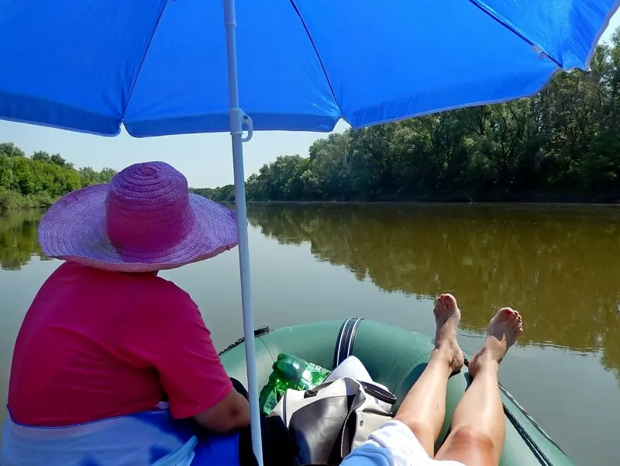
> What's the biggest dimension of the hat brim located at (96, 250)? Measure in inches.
Roughly 17.5 inches at its longest.
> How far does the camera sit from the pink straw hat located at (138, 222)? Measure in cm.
About 161.8 centimeters from the camera.
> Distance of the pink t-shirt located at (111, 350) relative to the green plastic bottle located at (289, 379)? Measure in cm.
106.0 centimeters
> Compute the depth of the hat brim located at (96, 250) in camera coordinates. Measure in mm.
Roughly 1613 millimeters from the viewpoint.
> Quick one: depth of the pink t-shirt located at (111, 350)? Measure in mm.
1529 millimeters.
